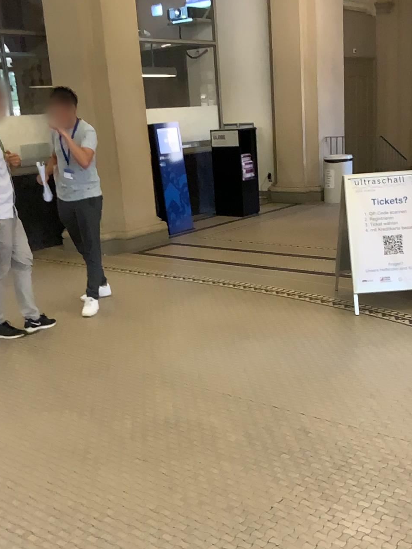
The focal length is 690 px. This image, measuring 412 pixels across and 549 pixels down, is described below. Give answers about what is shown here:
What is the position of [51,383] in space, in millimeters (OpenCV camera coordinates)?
(-916, 650, 4095)

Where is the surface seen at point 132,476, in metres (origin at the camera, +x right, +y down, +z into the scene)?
(-0.32, 0.88, 2.96)

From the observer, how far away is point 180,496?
2.78 metres

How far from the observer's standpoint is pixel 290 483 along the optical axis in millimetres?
2820

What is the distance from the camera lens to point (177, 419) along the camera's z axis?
3.50 meters

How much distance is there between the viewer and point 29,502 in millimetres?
2824

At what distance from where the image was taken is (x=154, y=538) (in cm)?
252

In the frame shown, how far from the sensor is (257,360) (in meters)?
4.24

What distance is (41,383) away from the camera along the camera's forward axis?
13.5 feet

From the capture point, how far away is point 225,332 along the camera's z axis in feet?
15.8

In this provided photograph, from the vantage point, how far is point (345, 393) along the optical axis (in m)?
3.68

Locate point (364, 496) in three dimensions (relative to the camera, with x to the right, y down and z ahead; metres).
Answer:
(0.63, 0.89, 2.68)
